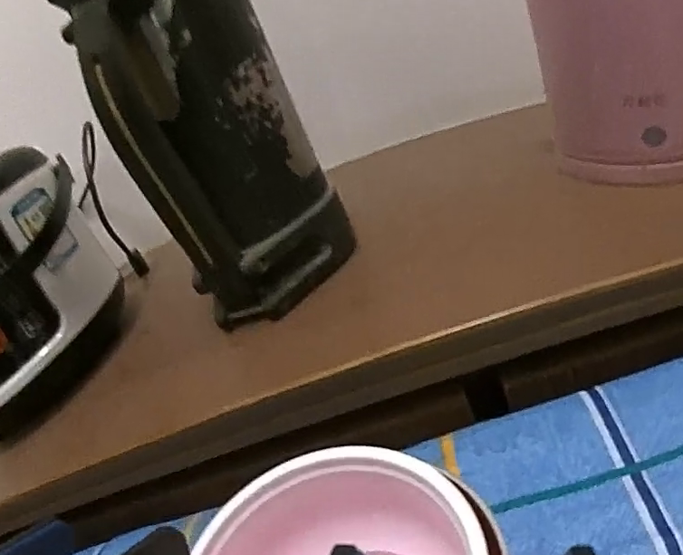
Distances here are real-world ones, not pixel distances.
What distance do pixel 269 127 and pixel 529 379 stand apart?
0.224m

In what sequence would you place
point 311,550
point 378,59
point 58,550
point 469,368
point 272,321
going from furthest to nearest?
1. point 378,59
2. point 272,321
3. point 469,368
4. point 311,550
5. point 58,550

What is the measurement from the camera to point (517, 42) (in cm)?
58.0

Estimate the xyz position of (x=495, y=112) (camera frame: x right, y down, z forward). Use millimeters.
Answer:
(170, -201, 620)

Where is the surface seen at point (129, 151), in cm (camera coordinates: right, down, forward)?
(-12.6, -7.9, 30.8)

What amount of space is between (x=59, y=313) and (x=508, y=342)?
0.344 meters

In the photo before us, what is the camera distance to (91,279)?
0.446 m

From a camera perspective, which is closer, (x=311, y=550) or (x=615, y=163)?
(x=311, y=550)

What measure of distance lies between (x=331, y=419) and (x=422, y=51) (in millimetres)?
453

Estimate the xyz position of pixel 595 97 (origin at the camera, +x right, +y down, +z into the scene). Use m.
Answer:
(0.163, -0.133, 0.341)

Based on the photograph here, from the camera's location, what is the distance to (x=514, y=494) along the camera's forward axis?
22.8 cm

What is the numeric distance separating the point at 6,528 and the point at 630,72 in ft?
1.839

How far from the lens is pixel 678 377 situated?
24.5cm

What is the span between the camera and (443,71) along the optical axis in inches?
23.75

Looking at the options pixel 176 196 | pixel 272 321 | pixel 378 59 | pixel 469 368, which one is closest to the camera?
pixel 469 368

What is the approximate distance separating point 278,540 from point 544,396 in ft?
0.560

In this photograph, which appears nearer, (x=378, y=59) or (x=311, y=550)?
(x=311, y=550)

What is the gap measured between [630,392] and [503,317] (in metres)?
0.077

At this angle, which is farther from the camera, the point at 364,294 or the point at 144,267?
the point at 144,267

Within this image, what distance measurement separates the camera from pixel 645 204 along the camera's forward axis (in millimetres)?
319

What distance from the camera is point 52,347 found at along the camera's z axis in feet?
1.327

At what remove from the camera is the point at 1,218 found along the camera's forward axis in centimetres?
37.7

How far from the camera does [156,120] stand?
0.305 m
